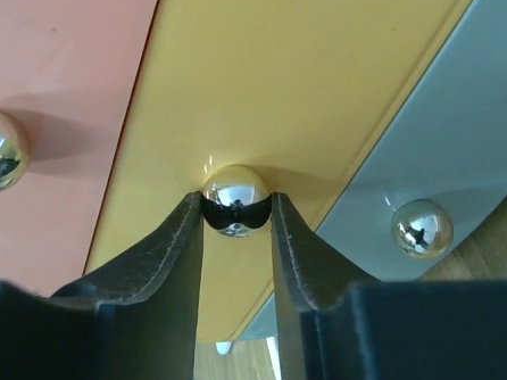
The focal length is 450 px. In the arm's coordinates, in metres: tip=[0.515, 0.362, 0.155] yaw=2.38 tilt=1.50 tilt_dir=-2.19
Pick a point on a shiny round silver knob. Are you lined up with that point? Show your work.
Shiny round silver knob: at (232, 186)
Where the gripper would land, going straight down: (393, 229)
Offset right in the picture: about 0.012 m, ignoring height (the point only appears left of the landing spot because of the viewpoint)
Offset up in the picture: about -0.001 m
Picture right, in the arm's axes = (cos(yaw), sin(yaw)) = (cos(2.38), sin(2.38)) = (-0.724, 0.690)
Picture up, in the arm's axes = (-sin(yaw), cos(yaw)) = (-0.690, -0.724)
Move = offset right * picture right + offset up * picture up = 0.012 * (-0.724, 0.690) + (-0.001) * (-0.690, -0.724) = (-0.008, 0.009) m
Target = tip + move = (0.515, 0.362) + (-0.008, 0.009) = (0.507, 0.371) m
Distance to move = sqrt((-0.008)^2 + 0.009^2) = 0.012 m
Lined up (within 0.02 m)? 0.012 < 0.02, so yes
